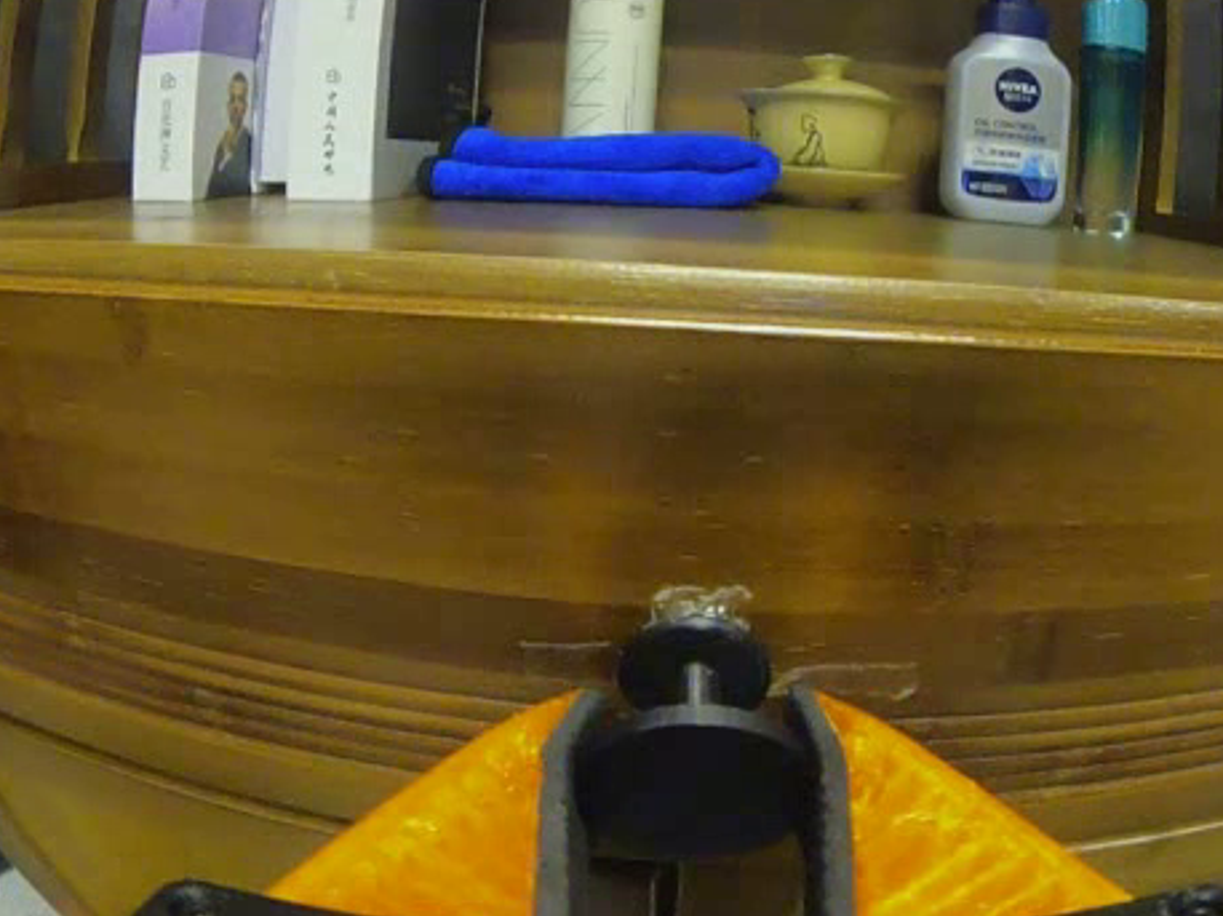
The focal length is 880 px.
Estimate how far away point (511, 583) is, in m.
0.151
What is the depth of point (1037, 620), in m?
0.152
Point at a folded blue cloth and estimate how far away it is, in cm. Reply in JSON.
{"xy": [602, 164], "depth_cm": 32.8}
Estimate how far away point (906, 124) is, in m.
0.476
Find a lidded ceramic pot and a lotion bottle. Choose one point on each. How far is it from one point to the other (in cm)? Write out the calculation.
Lidded ceramic pot: at (818, 126), depth ≈ 39.0 cm
Lotion bottle: at (1008, 110), depth ≈ 38.7 cm
Gap across the image ≈ 9.3 cm
Depth gap = 39.0 - 38.7 = 0.3 cm
Total distance = √(gap across the image² + depth gap²) = √(9.3² + 0.3²) = 9.3 cm
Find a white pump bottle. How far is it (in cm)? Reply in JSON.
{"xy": [612, 4], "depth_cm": 36.5}
